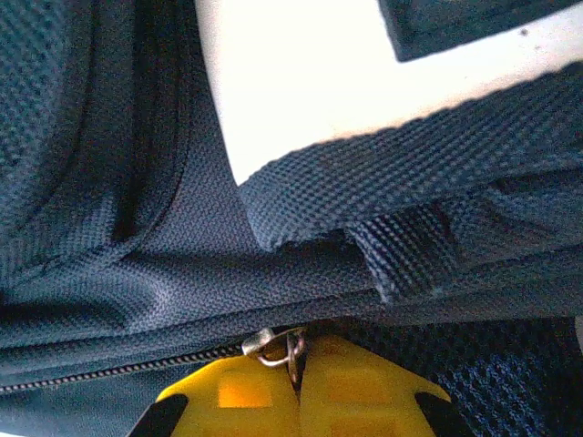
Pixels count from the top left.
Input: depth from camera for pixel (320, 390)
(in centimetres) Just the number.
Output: 6.4
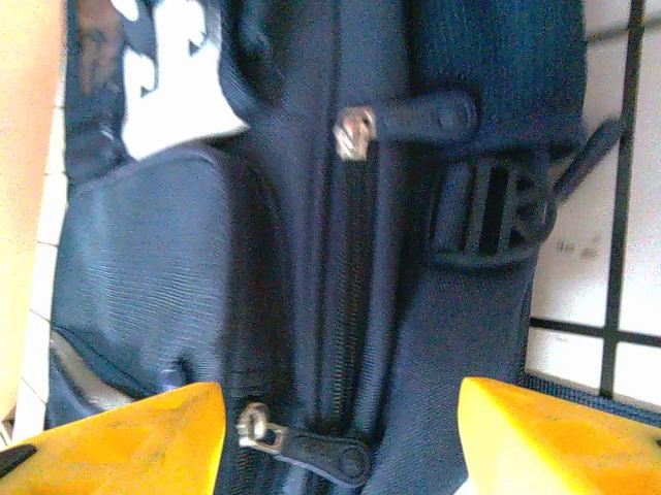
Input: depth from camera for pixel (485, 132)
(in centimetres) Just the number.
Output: 12.0
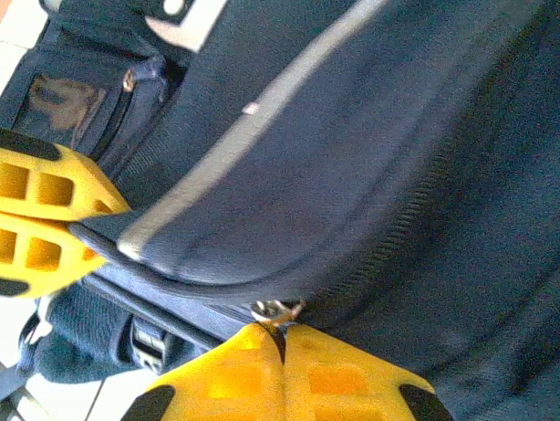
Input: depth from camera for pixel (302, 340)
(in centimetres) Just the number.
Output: 8.1
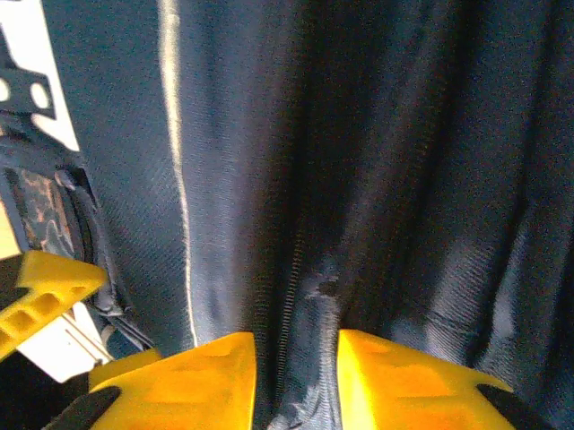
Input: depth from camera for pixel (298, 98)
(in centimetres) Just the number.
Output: 7.8
